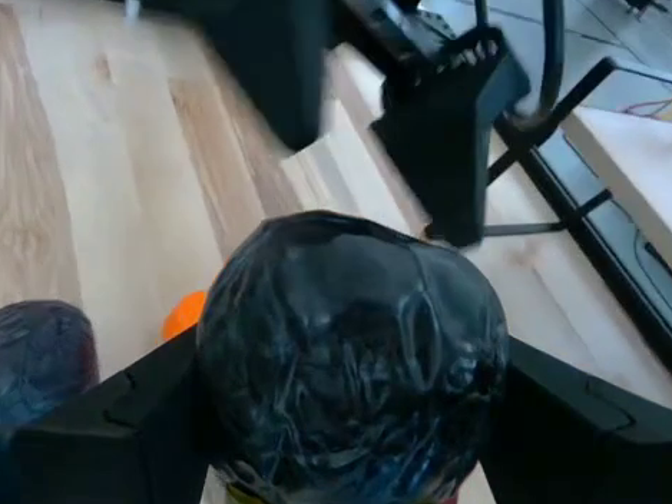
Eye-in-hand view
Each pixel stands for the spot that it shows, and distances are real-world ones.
> If I drew a straight line from pixel [232, 113] to pixel [102, 225], how long would it be?
About 0.163 m apart.
> Out of pixel [102, 225] and pixel [151, 467], which is closer in?
Should be pixel [151, 467].
> Please compare pixel [161, 431] and pixel [22, 324] and say which is nearer to the camera.
Pixel [161, 431] is nearer the lens.
> In this picture, how far from the camera is pixel [265, 56]?
About 0.087 m from the camera.
> Less than 0.21 m between the lens and pixel [232, 113]? Reply YES or NO.
NO.
